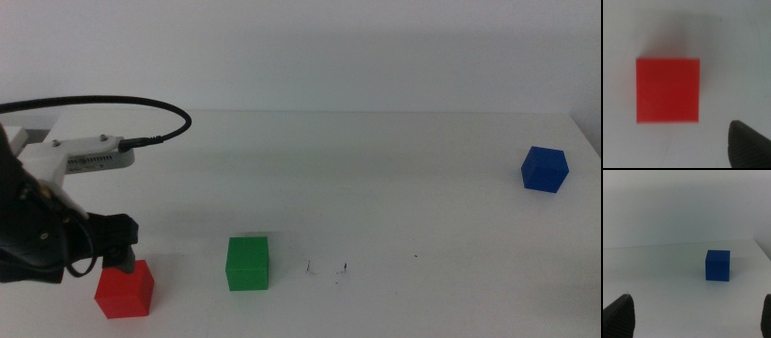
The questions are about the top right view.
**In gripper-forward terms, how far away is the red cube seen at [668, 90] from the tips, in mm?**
Still 49 mm.

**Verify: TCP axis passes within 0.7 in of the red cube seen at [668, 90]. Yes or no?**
yes

